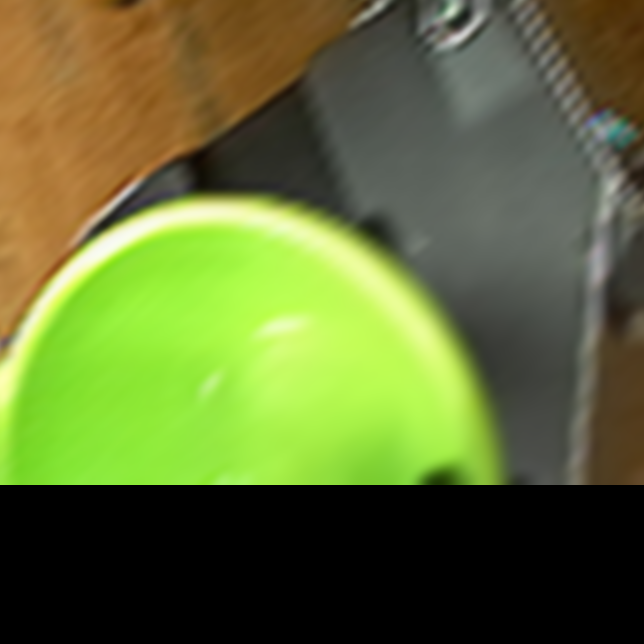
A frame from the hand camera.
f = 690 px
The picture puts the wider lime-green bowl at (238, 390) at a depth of 179 mm.
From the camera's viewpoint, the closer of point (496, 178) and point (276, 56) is point (496, 178).
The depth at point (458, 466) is 133 mm.
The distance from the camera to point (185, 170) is 779 mm.
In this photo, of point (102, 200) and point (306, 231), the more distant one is point (102, 200).
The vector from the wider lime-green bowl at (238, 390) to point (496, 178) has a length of 429 mm.
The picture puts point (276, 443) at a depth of 174 mm.
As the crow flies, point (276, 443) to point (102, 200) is 1173 mm.
